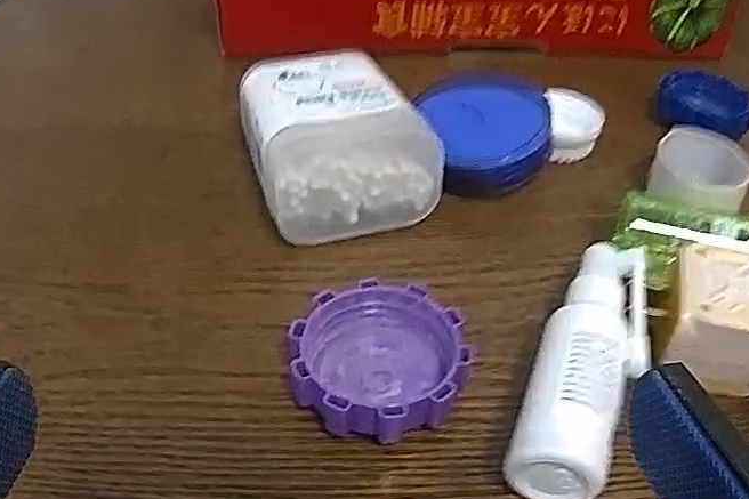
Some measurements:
Suppose a radar at the camera lens pinged once. Would the echo off the blue round lid located at x=490, y=119 arrive before the echo off the purple toothed cap located at x=381, y=361?

no

If the purple toothed cap located at x=381, y=361 and the blue round lid located at x=490, y=119 were lined up directly in front of the lens without changing how far each is from it, which would stay fully visible, the purple toothed cap located at x=381, y=361 or the blue round lid located at x=490, y=119?

the purple toothed cap

